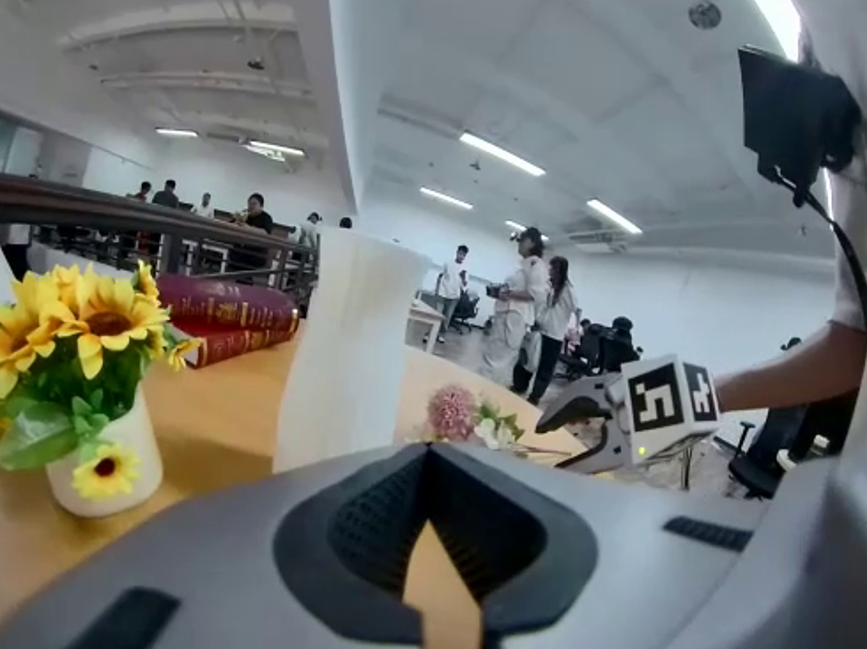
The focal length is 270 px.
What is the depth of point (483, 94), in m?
2.817
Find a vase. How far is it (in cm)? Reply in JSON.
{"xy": [349, 361], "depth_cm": 15.7}
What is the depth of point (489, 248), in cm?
548.5
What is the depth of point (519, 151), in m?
3.816
